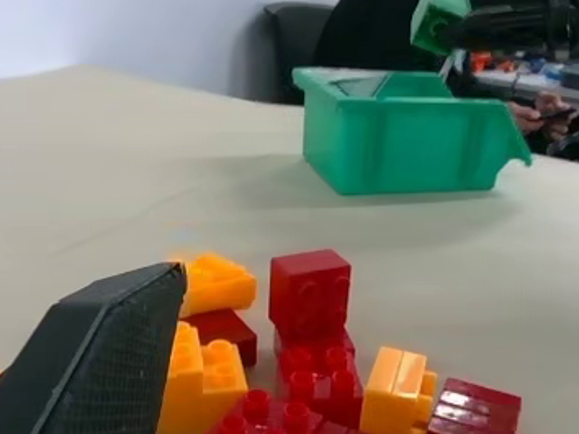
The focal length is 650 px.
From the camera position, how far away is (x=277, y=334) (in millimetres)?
278

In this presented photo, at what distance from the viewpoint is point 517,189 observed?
53.0cm

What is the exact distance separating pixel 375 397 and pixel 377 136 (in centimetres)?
29.1

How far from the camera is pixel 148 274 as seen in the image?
0.093 meters

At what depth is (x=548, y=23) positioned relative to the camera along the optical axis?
381mm

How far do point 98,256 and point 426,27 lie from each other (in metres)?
0.259

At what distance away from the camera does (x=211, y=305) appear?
28.1cm

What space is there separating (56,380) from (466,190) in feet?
1.588

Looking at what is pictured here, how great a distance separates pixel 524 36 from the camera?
0.397m

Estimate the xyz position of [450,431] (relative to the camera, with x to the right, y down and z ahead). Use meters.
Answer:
(0.055, 0.073, 0.212)

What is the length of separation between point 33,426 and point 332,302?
213 mm

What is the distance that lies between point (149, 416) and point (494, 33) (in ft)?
1.246

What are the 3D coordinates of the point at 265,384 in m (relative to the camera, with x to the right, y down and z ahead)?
(-0.009, 0.068, 0.264)

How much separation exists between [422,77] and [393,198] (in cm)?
15.3

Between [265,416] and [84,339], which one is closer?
[84,339]

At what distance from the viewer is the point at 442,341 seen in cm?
30.0

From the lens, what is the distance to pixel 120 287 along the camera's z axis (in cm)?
8.5

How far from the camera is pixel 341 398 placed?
0.230 metres

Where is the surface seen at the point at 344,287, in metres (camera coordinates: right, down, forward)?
(0.023, 0.029, 0.268)
